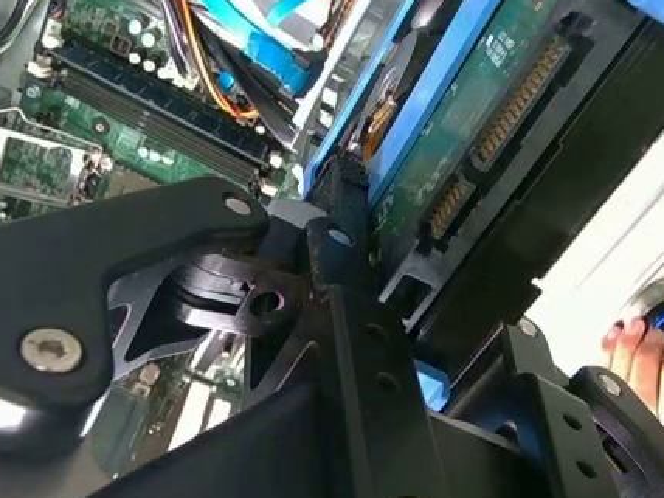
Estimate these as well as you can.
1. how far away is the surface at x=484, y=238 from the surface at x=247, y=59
24.2 cm
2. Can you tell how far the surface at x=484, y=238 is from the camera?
11.6 cm
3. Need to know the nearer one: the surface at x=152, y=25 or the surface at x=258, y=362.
the surface at x=258, y=362
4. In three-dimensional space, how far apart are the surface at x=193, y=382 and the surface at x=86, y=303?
44.6 cm
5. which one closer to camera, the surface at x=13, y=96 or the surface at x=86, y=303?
the surface at x=86, y=303
